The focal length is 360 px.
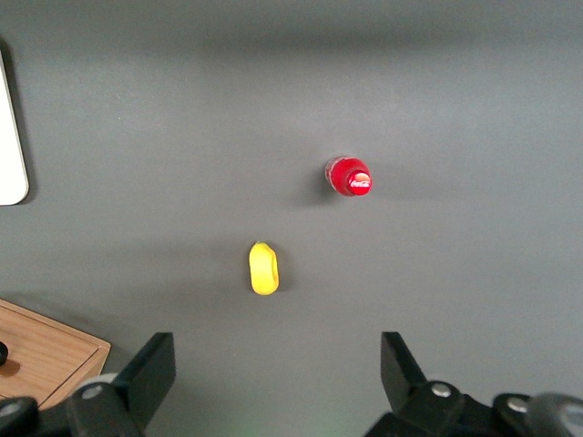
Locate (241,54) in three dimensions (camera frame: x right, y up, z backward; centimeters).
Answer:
(-8.1, 23.8, -53.3)

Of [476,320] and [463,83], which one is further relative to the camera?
[476,320]

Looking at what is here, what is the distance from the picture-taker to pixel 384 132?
567 mm

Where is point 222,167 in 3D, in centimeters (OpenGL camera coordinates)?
(-11.7, 7.7, -56.8)

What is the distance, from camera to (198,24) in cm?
52.2

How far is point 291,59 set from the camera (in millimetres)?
539

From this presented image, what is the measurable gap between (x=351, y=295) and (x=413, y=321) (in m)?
0.125

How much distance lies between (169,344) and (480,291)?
2.054ft

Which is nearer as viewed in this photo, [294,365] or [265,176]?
[265,176]

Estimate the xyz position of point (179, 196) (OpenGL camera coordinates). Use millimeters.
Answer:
(-186, 31, -575)

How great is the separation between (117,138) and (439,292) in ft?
1.918

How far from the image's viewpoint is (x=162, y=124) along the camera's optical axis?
1.807ft

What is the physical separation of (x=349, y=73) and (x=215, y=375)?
21.98 inches

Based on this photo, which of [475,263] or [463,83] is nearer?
[463,83]

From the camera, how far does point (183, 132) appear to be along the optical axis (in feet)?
1.817

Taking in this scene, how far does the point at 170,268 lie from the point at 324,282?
0.850 ft

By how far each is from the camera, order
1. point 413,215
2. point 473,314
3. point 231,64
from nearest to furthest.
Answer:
point 231,64 < point 413,215 < point 473,314

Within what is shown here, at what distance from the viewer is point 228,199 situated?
579 millimetres

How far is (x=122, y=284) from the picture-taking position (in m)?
0.607

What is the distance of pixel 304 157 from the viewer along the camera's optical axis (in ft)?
1.869

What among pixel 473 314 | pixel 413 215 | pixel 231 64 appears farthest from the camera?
pixel 473 314

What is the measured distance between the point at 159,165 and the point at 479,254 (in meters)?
0.547

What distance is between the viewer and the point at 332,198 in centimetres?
59.2
